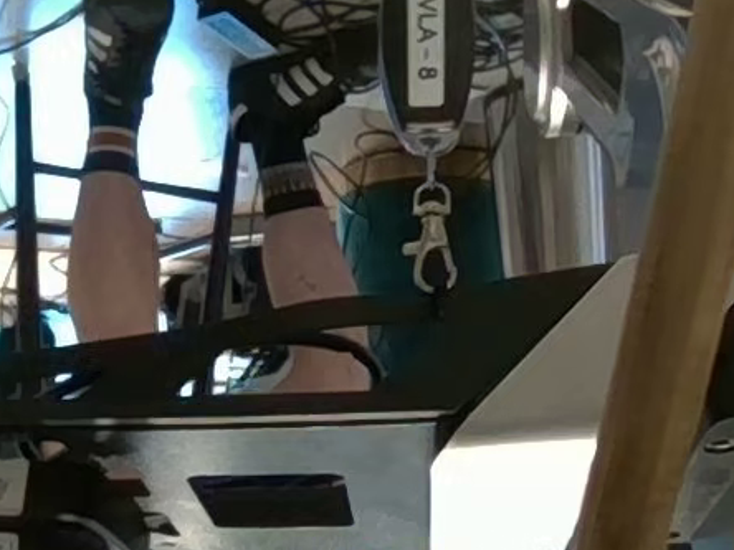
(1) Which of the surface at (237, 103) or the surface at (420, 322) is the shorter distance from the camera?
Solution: surface at (420, 322)
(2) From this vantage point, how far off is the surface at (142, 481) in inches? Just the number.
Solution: 14
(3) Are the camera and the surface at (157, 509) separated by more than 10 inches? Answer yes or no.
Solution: Yes
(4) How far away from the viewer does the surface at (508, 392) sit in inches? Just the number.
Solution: 12
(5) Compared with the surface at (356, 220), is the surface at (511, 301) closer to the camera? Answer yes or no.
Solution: Yes
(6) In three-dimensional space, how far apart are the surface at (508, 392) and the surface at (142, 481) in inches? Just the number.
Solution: 5
